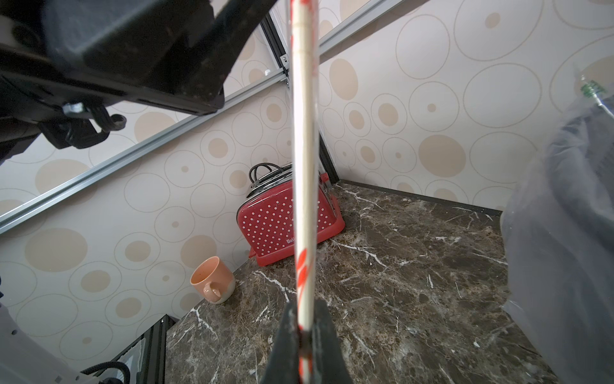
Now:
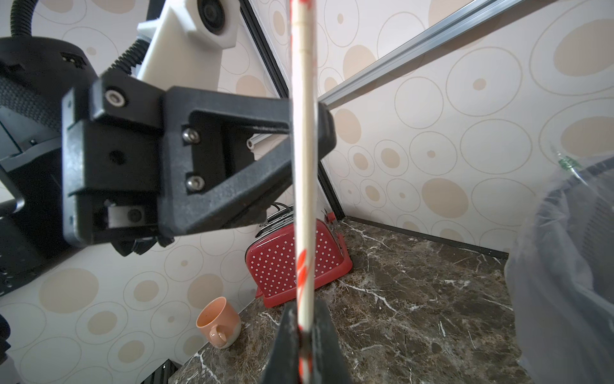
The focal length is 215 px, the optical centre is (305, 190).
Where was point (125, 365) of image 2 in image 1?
[123, 320]
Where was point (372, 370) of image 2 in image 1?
[361, 319]
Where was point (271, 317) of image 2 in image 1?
[264, 275]
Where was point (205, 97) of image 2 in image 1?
moved
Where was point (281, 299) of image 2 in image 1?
[274, 257]
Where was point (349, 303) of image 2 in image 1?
[341, 260]
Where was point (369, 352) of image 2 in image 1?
[359, 303]
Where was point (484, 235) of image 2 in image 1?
[478, 194]
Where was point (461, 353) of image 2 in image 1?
[447, 302]
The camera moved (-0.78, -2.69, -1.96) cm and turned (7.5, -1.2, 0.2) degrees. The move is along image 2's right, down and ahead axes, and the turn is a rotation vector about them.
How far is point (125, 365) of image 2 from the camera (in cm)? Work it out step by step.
Match in image 1: (123, 320)
Lens distortion: small, but non-square pixels can throw off triangulation
Depth ≈ 60.1 cm
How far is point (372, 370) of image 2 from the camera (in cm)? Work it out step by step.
Match in image 1: (361, 319)
Lens distortion: small, but non-square pixels can throw off triangulation
Depth ≈ 37.5 cm
